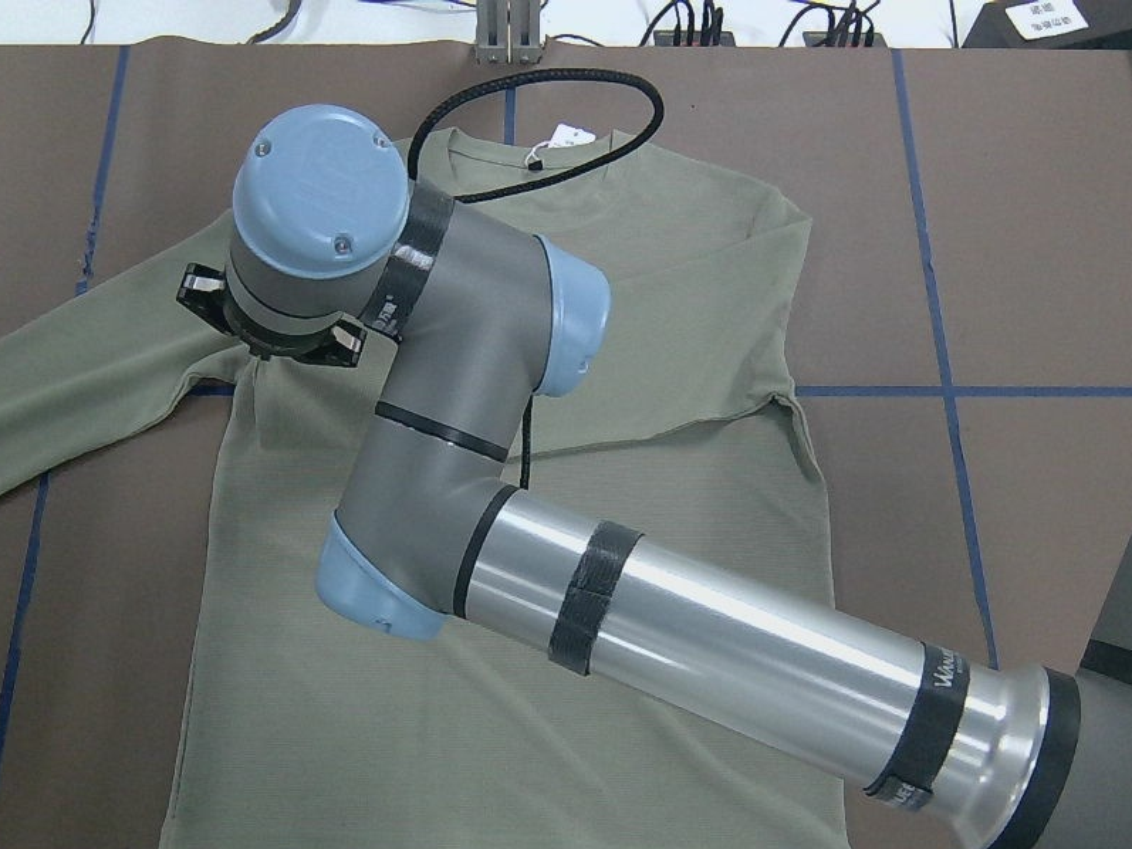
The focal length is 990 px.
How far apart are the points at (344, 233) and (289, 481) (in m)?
0.45
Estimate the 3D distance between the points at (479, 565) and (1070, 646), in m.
0.58
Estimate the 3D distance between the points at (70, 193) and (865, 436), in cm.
79.4
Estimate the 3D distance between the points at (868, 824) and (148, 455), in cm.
67.1
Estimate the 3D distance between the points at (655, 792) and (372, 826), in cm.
21.9
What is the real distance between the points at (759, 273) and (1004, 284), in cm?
23.5
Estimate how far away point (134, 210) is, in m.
0.96
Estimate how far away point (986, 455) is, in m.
0.88
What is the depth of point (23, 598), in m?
0.82
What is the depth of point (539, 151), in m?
0.99
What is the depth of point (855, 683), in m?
0.45
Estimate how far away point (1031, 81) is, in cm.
102.7
